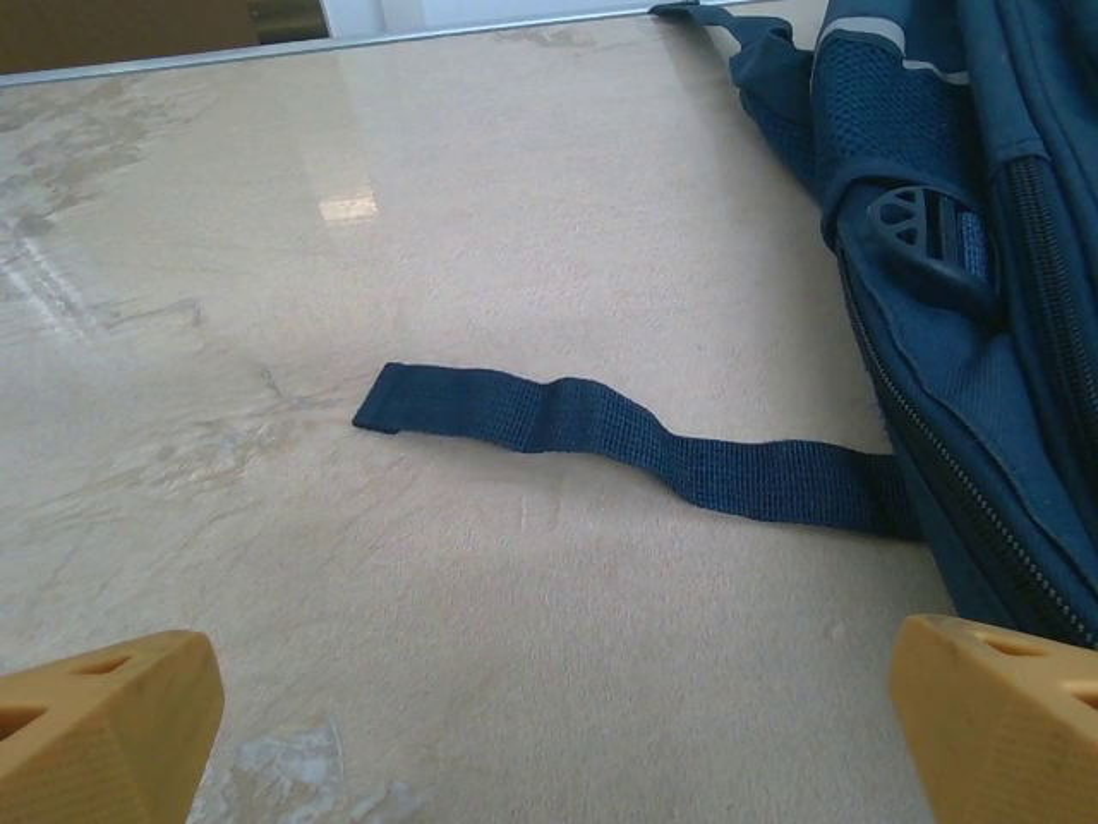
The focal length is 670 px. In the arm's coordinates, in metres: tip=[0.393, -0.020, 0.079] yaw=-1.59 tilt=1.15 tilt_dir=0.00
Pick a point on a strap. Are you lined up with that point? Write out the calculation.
Strap: at (786, 481)
Going straight down, the gripper lands at: (560, 757)
Error right in the image: about 0.061 m
Error up in the image: about 0.066 m
Image right, in the arm's axes = (cos(yaw), sin(yaw)) = (cos(-1.59), sin(-1.59)) = (-0.019, -1.000)
Image up, in the arm's axes = (-sin(yaw), cos(yaw)) = (1.000, -0.019)
Move = error right * image right + error up * image up = 0.061 * (-0.019, -1.000) + 0.066 * (1.000, -0.019) = (0.065, -0.062) m
New position = tip + move = (0.393, -0.020) + (0.065, -0.062) = (0.458, -0.082) m
Distance to move = sqrt(0.065^2 + (-0.062)^2) = 0.090 m
Lined up (within 0.02 m)? 0.090 >= 0.02, so no
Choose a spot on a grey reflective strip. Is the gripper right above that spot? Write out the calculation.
Grey reflective strip: at (879, 26)
Going straight down, the gripper lands at: (560, 757)
Error right in the image: about 0.108 m
Error up in the image: about 0.204 m
Image right, in the arm's axes = (cos(yaw), sin(yaw)) = (cos(-1.59), sin(-1.59)) = (-0.019, -1.000)
Image up, in the arm's axes = (-sin(yaw), cos(yaw)) = (1.000, -0.019)
Move = error right * image right + error up * image up = 0.108 * (-0.019, -1.000) + 0.204 * (1.000, -0.019) = (0.202, -0.112) m
New position = tip + move = (0.393, -0.020) + (0.202, -0.112) = (0.595, -0.132) m
Distance to move = sqrt(0.202^2 + (-0.112)^2) = 0.231 m
Lined up (within 0.02 m)? 0.231 >= 0.02, so no
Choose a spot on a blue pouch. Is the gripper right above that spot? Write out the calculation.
Blue pouch: at (935, 121)
Going straight down, the gripper lands at: (560, 757)
Error right in the image: about 0.119 m
Error up in the image: about 0.167 m
Image right, in the arm's axes = (cos(yaw), sin(yaw)) = (cos(-1.59), sin(-1.59)) = (-0.019, -1.000)
Image up, in the arm's axes = (-sin(yaw), cos(yaw)) = (1.000, -0.019)
Move = error right * image right + error up * image up = 0.119 * (-0.019, -1.000) + 0.167 * (1.000, -0.019) = (0.165, -0.122) m
New position = tip + move = (0.393, -0.020) + (0.165, -0.122) = (0.558, -0.142) m
Distance to move = sqrt(0.165^2 + (-0.122)^2) = 0.205 m
Lined up (within 0.02 m)? 0.205 >= 0.02, so no
